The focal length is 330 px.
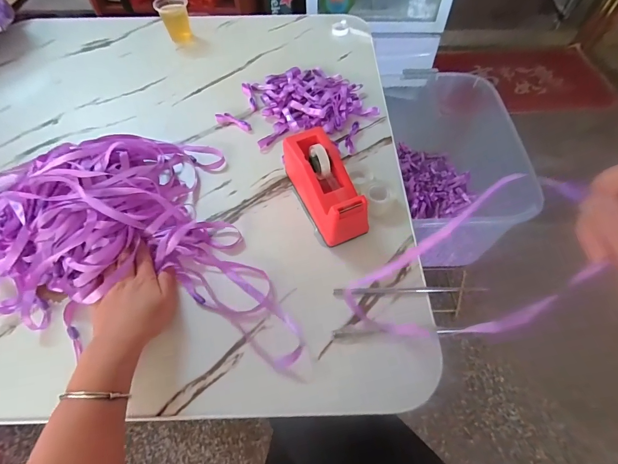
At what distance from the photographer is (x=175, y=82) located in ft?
2.060

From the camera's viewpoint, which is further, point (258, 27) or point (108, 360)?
point (258, 27)

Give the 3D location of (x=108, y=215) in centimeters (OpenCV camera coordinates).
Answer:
(-24.7, -2.0, 40.6)

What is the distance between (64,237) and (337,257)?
33.5 centimetres

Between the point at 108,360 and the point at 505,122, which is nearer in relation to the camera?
the point at 108,360

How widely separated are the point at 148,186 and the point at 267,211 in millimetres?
163

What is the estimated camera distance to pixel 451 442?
0.920m

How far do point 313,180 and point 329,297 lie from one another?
146 mm

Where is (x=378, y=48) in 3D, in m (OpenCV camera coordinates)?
(0.362, -0.959, 1.730)

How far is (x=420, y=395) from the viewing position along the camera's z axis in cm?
33.0

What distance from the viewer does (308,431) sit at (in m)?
0.444

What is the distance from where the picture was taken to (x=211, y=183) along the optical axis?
49.3cm

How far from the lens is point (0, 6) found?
67.2cm

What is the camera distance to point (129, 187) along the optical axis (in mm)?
436

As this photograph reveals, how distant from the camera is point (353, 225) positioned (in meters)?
0.400

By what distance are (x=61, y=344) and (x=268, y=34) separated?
2.326ft

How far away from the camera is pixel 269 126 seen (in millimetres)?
556

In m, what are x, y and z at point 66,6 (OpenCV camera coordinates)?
(-1.220, -1.134, 1.675)

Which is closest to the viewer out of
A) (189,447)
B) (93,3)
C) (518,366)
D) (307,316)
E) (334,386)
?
(334,386)

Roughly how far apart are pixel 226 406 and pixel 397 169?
391 millimetres

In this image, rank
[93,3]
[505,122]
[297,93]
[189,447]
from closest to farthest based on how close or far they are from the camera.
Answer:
1. [297,93]
2. [505,122]
3. [189,447]
4. [93,3]

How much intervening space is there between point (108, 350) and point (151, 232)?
0.540 ft
